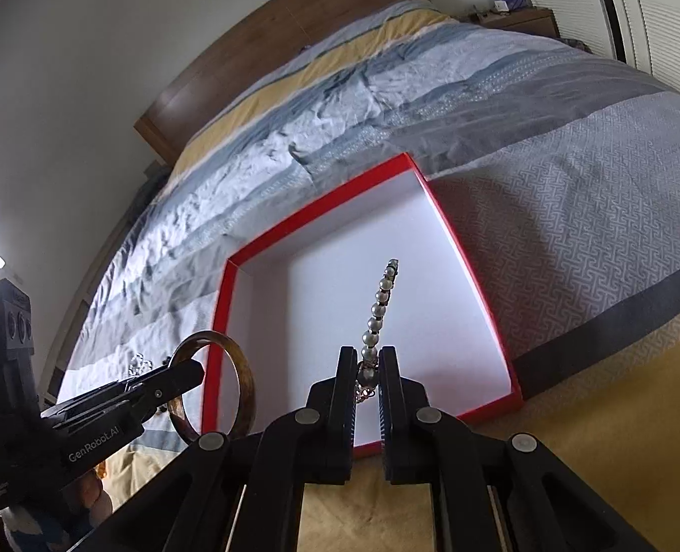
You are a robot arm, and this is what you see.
**Question:** distance from camera to the surface at [583, 55]? A rough figure will do.
**Answer:** Around 0.27 m.

**Question:** Say how far the surface at [583, 55] is from the surface at [529, 166]. A rough figure will do.
**Answer:** Looks like 0.34 m.

**Question:** which one is more distant the surface at [153, 200] or the surface at [364, 302]
**Answer:** It would be the surface at [153, 200].

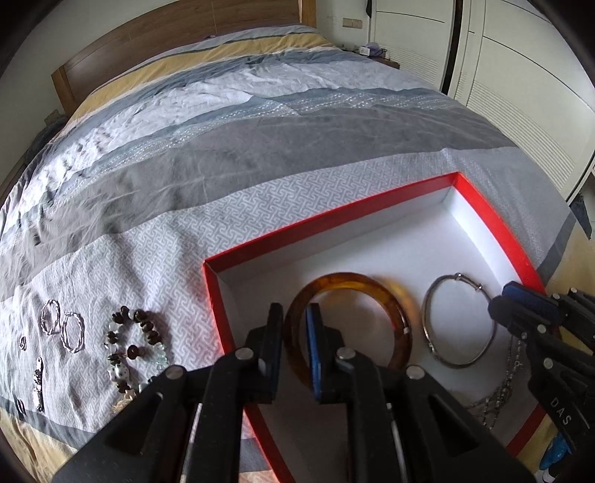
**Question:** distance from camera to the surface at [405, 298]? A rough figure will do.
**Answer:** Around 0.14 m.

**Question:** Say how far the surface at [405, 298] is from the surface at [370, 171]. A rough figure will do.
**Answer:** Looks like 0.12 m.

**Question:** which one is more distant the surface at [178, 245] or the surface at [297, 429]
**Answer:** It would be the surface at [178, 245].

